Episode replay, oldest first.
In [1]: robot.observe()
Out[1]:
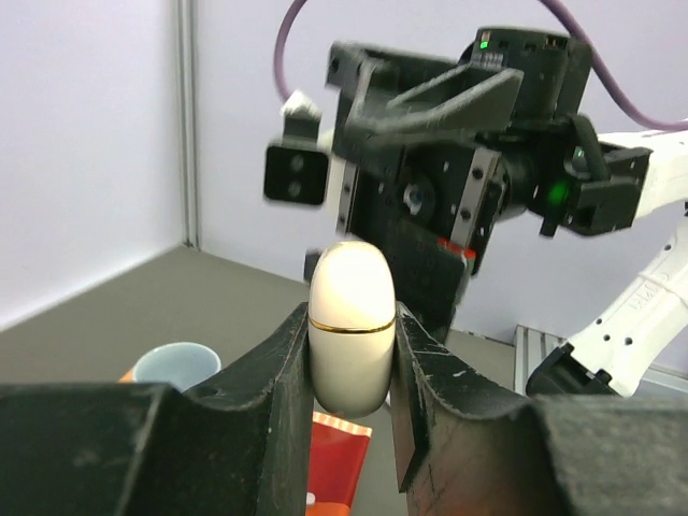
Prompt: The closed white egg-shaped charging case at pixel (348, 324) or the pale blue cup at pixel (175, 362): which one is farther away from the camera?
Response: The pale blue cup

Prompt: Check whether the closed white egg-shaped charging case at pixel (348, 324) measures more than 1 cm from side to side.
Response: Yes

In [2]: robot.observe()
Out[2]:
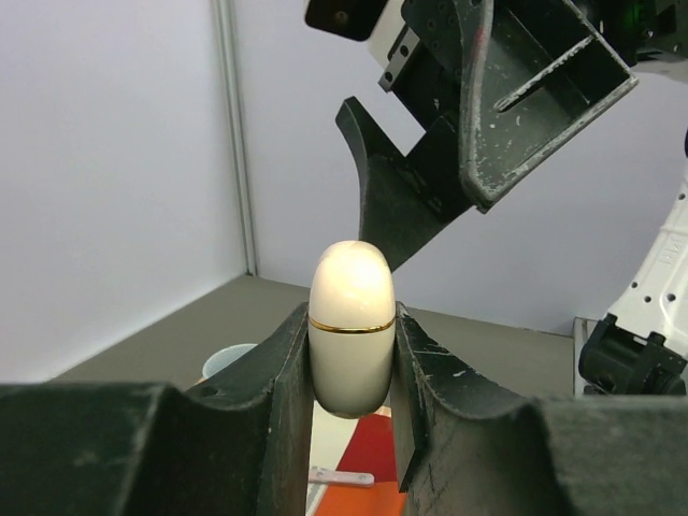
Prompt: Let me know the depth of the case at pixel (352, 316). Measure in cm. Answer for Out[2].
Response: 10.4 cm

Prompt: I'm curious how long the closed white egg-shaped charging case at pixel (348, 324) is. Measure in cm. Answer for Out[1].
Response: 5.0 cm

